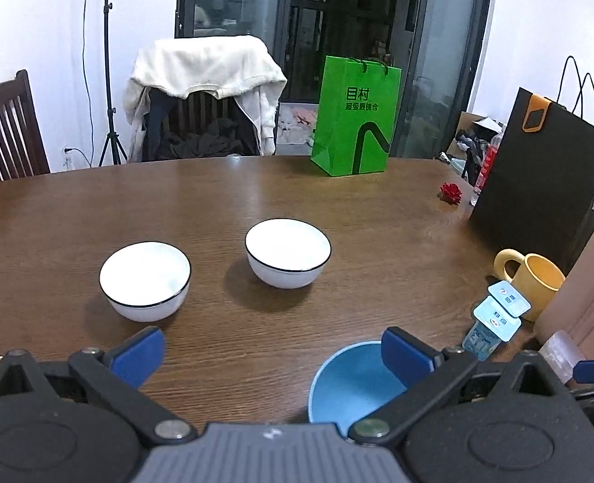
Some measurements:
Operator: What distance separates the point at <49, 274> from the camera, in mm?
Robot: roughly 426 millimeters
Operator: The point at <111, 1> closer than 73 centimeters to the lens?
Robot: no
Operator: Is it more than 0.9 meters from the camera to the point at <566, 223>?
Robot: no
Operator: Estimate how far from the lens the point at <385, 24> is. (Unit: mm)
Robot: roughly 3560 millimeters
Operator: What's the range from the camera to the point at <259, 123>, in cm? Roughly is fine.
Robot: roughly 149 centimeters
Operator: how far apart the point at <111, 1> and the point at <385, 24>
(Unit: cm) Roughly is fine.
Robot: roughly 342 centimeters
